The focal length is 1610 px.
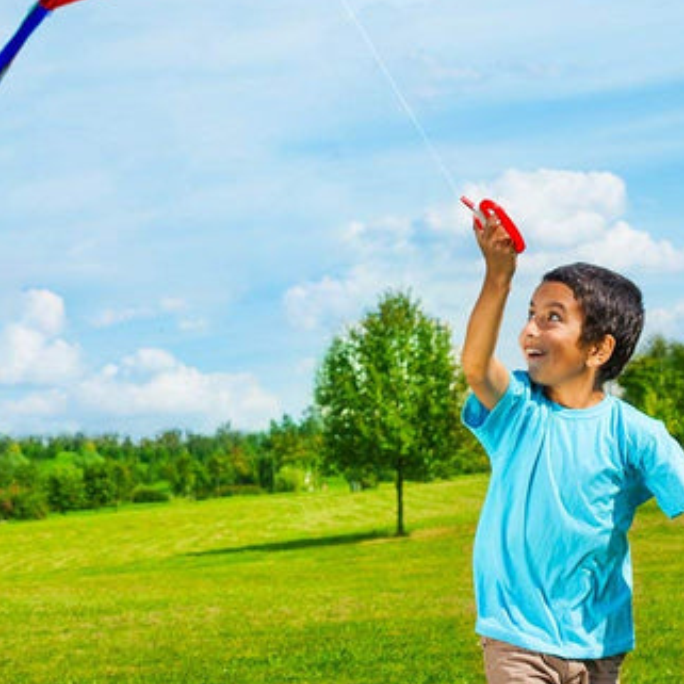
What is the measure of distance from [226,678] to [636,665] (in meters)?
3.51

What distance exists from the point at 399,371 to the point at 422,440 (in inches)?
85.1

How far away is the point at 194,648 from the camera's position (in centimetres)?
1777

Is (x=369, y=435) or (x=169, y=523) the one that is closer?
(x=369, y=435)

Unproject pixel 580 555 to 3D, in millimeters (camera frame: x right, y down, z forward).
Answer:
(737, 658, 4932)

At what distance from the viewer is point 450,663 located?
46.1ft

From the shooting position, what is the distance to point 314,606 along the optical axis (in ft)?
81.3

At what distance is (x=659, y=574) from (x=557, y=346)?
83.4 feet

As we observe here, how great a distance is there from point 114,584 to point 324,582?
202 inches

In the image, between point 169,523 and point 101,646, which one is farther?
point 169,523

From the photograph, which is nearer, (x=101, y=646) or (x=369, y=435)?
(x=101, y=646)

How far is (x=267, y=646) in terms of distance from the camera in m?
17.4

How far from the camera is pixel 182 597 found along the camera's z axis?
92.0 ft

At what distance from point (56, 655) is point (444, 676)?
657 cm

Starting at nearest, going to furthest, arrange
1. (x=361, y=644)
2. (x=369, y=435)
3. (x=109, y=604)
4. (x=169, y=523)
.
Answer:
(x=361, y=644), (x=109, y=604), (x=369, y=435), (x=169, y=523)

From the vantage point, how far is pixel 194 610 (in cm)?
2439

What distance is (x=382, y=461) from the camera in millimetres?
48255

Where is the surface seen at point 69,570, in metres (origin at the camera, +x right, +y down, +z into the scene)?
(-7.82, 6.56, 46.51)

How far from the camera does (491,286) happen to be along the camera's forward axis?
5.11 meters

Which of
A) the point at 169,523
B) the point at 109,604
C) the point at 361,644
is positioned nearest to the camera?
the point at 361,644

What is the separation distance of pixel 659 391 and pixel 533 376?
240 feet

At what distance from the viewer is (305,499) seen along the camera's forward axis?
230 ft

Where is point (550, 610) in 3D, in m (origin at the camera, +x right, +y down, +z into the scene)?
(0.65, 0.83, 4.93)
